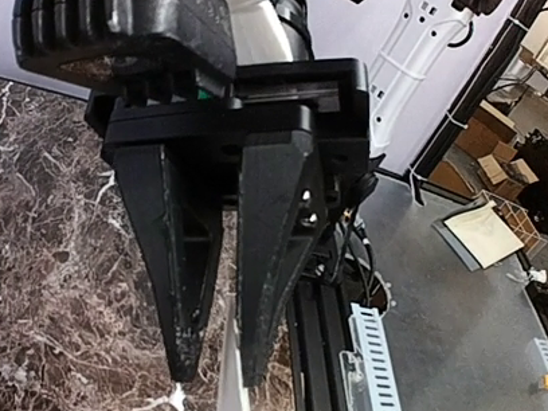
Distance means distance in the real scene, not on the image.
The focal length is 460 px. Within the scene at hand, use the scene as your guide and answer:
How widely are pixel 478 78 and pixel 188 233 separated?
69.0 cm

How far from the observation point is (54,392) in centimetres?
31.4

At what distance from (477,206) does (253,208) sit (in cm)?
76.7

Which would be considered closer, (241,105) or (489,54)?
(241,105)

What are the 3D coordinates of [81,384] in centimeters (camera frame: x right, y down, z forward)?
(-15.4, 14.5, 33.0)

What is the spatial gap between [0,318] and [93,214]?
16.5cm

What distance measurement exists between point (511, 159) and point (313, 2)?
3.23 metres

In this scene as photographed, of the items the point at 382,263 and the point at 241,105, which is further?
the point at 382,263

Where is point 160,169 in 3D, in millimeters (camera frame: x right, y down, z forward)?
(-36, -11, 144)

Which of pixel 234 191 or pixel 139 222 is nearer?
pixel 139 222

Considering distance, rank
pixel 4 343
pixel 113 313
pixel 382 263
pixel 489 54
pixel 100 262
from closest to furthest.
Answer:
pixel 4 343 < pixel 113 313 < pixel 100 262 < pixel 382 263 < pixel 489 54

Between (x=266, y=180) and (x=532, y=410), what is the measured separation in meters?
0.60

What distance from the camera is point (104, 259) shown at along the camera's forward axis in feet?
1.43

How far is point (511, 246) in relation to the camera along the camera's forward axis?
82.8 cm

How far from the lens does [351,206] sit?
540mm

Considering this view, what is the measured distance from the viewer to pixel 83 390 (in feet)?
1.08

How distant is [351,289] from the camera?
55.5cm

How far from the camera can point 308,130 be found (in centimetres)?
14.1

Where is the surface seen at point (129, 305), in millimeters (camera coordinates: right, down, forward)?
(-134, 93, 409)

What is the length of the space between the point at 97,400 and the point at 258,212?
10.98 inches

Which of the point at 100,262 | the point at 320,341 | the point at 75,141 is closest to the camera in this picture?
the point at 100,262

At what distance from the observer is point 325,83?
0.15 meters

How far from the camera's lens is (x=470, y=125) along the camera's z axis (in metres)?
3.39
